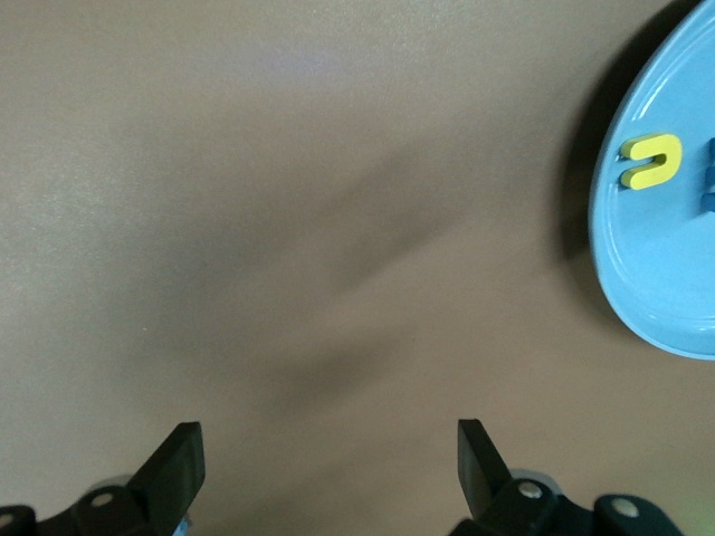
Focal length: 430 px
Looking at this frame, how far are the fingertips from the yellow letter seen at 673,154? 0.196 meters.
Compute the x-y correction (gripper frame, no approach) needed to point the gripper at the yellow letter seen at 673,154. To center the yellow letter seen at 673,154 on the tool axis, the gripper moves 0.157 meters to the right and 0.108 meters up.
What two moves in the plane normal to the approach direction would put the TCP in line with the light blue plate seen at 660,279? Translate 0.175 meters to the right and 0.046 meters up.
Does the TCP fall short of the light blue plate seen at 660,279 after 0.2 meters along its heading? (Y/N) N
